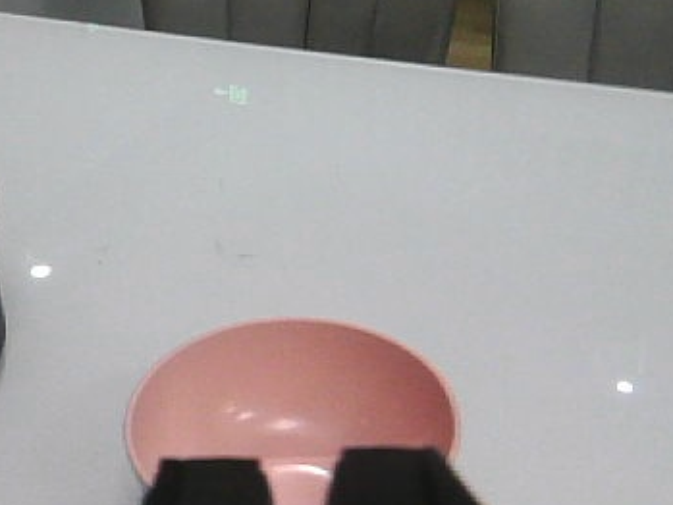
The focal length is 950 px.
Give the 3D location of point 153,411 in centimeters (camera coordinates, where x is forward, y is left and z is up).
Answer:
(39.3, 7.7, -6.7)

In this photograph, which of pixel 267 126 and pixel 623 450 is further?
pixel 267 126

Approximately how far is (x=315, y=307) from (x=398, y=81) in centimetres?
38.3

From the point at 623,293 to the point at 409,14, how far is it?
818 mm

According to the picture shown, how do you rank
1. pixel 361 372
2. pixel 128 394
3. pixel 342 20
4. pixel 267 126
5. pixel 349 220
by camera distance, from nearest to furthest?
pixel 361 372, pixel 128 394, pixel 349 220, pixel 267 126, pixel 342 20

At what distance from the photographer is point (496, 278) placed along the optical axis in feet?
1.92

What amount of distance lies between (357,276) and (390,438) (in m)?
0.18

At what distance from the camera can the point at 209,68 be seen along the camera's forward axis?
0.90m

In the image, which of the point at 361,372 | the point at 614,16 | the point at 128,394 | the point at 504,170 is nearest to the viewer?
the point at 361,372

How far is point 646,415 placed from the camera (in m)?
0.48

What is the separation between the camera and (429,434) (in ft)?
1.29

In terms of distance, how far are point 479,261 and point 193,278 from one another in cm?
17.9

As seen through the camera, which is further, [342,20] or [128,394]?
[342,20]

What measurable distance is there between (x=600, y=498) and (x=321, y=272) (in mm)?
224

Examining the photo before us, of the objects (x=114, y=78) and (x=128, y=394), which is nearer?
(x=128, y=394)

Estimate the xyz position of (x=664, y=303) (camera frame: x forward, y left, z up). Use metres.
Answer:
(0.568, -0.190, -0.030)

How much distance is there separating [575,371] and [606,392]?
0.02 metres

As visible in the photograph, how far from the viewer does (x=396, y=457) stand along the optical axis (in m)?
0.10

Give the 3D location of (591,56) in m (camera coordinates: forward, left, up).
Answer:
(1.277, -0.332, 0.256)

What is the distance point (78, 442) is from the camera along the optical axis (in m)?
0.45

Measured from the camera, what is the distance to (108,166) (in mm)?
710

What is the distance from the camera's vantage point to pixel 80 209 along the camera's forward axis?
65.0 centimetres

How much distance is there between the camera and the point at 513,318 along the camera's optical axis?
1.801ft
